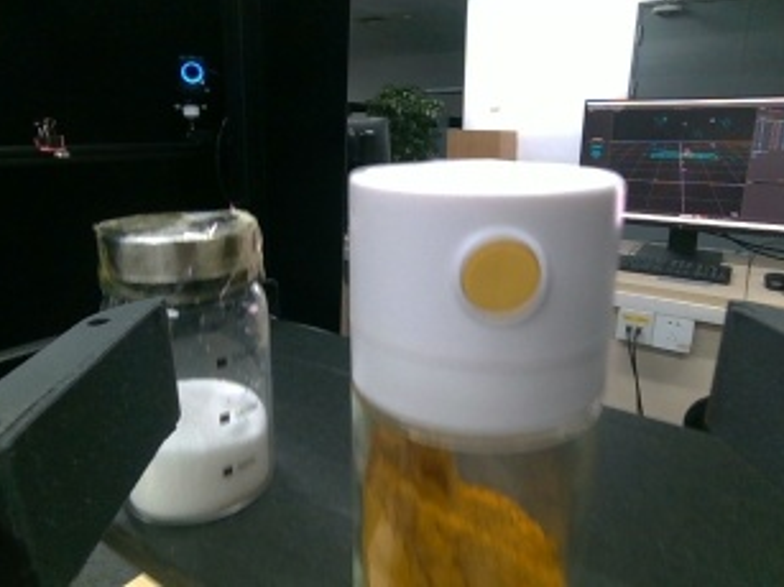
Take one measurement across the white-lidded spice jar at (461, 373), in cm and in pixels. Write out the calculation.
Real size ≈ 5.8 cm
Edges: (353, 373), (603, 373)
Size in the image = 603 - 353 = 250 px
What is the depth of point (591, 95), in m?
3.46
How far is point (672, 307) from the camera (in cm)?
132.3
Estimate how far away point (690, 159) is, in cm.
153.9
